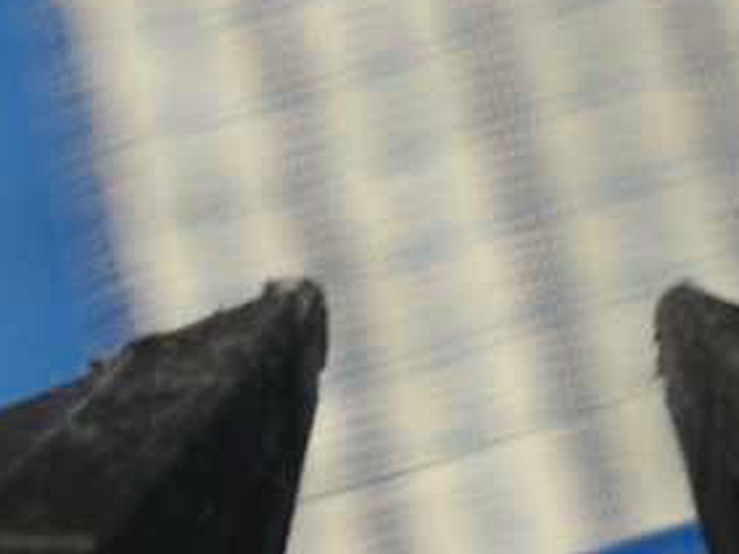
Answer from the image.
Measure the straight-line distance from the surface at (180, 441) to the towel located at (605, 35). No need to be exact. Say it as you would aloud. thirteen centimetres
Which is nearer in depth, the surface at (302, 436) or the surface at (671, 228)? the surface at (302, 436)
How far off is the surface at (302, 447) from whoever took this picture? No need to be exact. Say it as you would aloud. fourteen centimetres
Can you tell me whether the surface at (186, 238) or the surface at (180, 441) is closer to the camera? the surface at (180, 441)
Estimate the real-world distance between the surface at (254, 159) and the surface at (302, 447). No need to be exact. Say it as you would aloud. nine centimetres
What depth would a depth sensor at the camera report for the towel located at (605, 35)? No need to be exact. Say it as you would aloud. twenty-two centimetres
